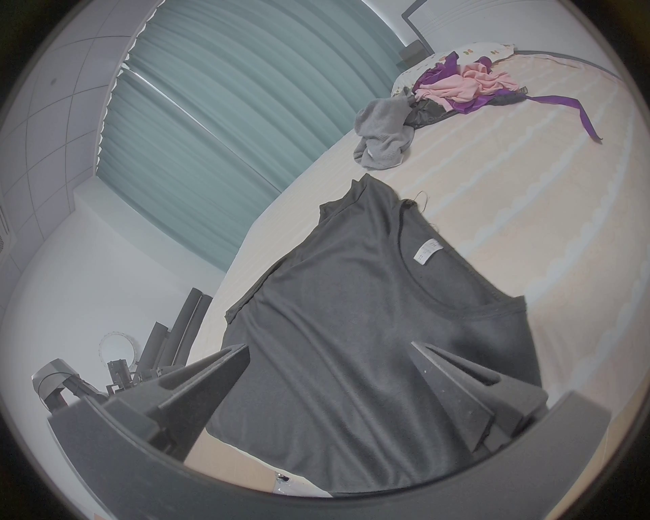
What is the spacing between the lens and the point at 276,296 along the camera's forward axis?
366mm

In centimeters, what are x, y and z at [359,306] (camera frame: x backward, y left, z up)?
(-20.6, -4.3, -5.6)

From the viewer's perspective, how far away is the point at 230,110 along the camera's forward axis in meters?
1.088

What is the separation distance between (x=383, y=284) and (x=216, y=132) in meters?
1.862

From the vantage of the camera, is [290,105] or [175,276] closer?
[290,105]

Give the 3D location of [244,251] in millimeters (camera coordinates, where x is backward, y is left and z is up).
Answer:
(-1014, 488, 53)

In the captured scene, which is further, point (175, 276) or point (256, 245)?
point (175, 276)

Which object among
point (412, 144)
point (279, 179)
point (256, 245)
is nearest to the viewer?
point (412, 144)

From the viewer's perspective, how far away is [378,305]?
0.188 m

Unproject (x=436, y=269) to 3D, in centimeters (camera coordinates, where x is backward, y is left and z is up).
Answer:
(-16.1, -11.5, -1.0)

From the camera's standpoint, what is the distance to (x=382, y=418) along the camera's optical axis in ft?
0.359

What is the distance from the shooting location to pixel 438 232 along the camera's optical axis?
0.603ft

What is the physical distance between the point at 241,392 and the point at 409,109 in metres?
0.744

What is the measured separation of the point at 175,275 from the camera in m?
1.880

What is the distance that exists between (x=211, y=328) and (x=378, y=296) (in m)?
0.745

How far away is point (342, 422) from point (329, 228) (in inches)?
12.13

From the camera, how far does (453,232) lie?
0.168 metres

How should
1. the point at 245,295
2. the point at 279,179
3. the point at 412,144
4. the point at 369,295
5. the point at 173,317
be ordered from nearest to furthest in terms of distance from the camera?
the point at 369,295, the point at 412,144, the point at 245,295, the point at 279,179, the point at 173,317

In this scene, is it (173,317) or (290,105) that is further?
(173,317)

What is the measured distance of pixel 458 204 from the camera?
0.179 metres

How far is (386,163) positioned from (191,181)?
6.701 feet

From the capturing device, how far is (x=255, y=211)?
5.821 feet

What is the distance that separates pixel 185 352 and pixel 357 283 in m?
2.398
